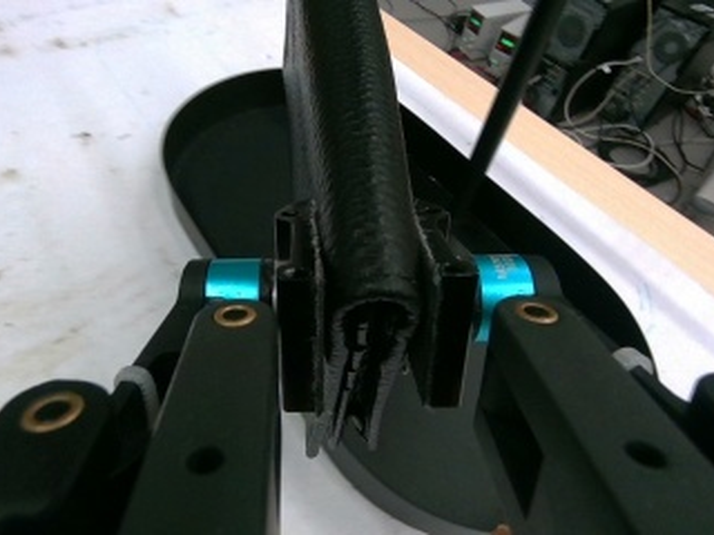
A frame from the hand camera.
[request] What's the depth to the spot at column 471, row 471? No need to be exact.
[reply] Maybe 21 centimeters.
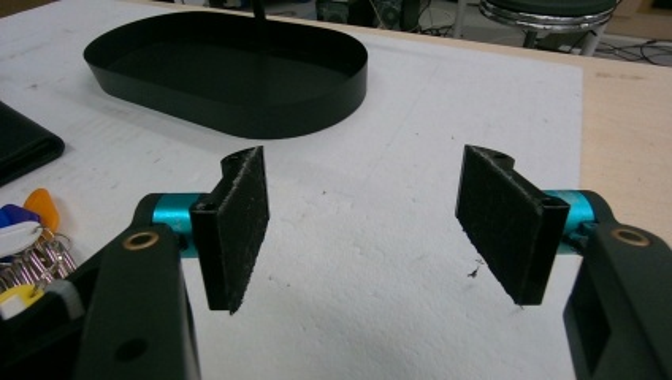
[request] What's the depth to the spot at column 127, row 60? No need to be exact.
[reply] Maybe 38 centimeters.
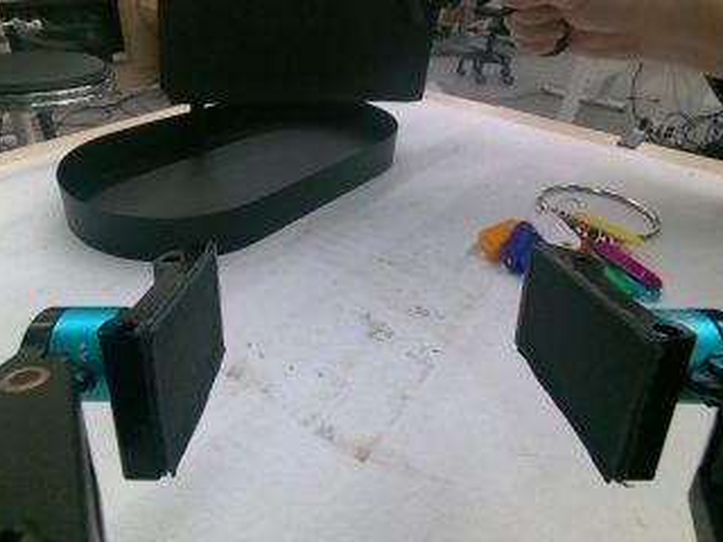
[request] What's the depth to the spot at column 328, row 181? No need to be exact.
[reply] Maybe 36 centimeters.
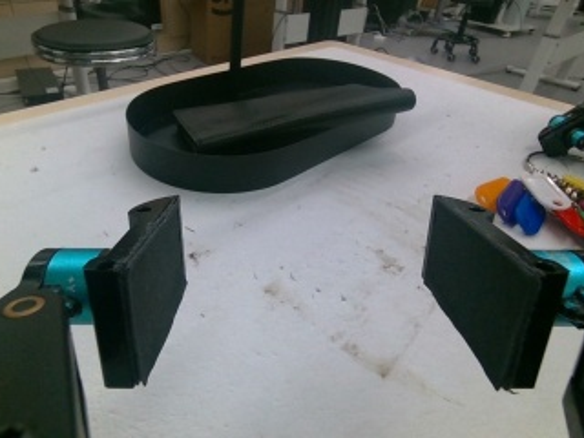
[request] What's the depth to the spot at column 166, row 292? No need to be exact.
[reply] Maybe 9 centimeters.
